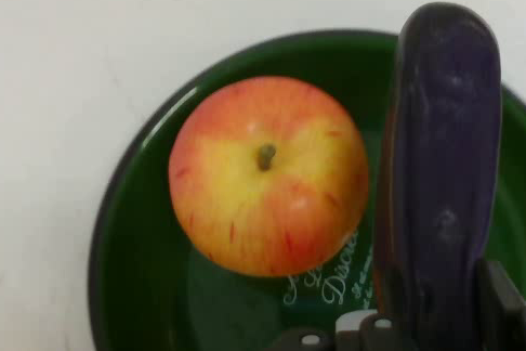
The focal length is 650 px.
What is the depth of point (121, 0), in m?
0.353
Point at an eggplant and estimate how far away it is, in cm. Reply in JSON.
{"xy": [439, 150], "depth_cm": 18.9}
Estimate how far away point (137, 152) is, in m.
0.298
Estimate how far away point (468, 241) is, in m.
0.190
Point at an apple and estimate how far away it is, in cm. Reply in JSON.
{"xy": [270, 171], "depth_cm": 24.8}
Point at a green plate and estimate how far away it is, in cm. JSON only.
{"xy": [180, 323], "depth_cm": 31.1}
